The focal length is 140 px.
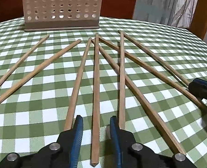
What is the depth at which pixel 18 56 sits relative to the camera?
200 millimetres

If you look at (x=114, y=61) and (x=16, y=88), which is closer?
(x=16, y=88)

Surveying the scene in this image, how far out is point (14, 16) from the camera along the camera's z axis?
525 mm

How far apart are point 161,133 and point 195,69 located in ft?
0.634

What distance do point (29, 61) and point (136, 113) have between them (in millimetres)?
170

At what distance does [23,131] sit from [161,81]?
7.47 inches

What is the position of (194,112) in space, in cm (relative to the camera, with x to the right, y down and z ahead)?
(12.1, 3.8, 15.8)

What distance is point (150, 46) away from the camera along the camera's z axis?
292 mm

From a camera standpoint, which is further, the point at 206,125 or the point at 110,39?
the point at 110,39

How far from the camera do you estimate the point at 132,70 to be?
0.208m

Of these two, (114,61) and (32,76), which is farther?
(114,61)

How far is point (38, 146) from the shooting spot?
0.342ft

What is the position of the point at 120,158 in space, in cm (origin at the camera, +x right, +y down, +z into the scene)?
(1.0, 4.1, 7.0)

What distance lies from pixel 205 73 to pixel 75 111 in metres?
0.277

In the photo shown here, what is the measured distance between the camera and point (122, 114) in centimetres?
13.9

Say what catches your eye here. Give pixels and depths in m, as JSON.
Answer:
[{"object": "holder", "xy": [62, 2], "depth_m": 0.257}, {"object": "tabletop", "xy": [188, 48], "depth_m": 0.343}]

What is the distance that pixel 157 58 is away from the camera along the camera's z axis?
246 mm

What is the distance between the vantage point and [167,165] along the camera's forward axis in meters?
0.064
